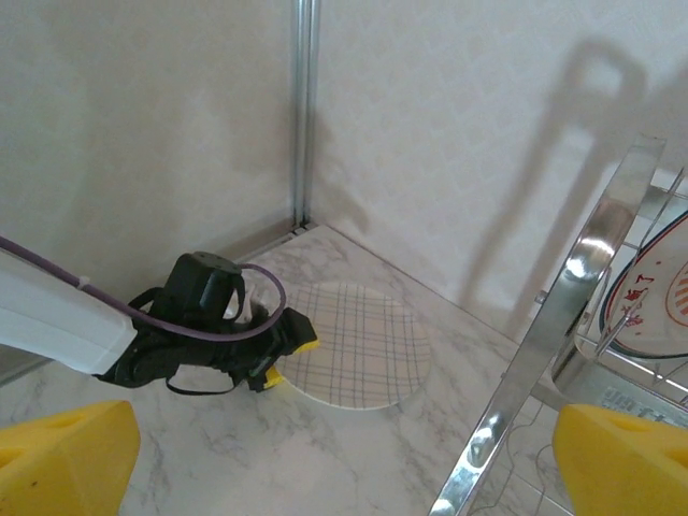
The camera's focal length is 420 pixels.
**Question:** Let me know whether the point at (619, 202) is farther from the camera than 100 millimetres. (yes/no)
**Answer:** yes

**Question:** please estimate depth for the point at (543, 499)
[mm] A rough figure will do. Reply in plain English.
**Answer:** Estimated at 498 millimetres.

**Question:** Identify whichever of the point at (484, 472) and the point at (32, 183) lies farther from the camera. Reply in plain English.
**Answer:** The point at (32, 183), it's more distant.

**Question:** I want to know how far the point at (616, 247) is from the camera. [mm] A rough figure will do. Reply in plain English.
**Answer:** I'd say 220 millimetres.

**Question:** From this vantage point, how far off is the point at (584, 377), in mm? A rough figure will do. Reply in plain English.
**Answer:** The point at (584, 377) sits about 208 millimetres away.

